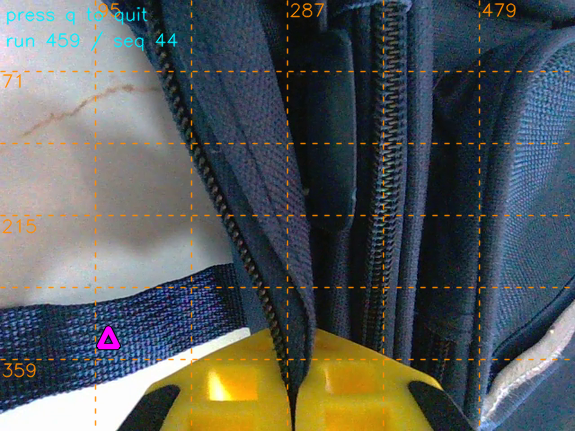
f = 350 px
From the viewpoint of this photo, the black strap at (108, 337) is ten centimetres away.
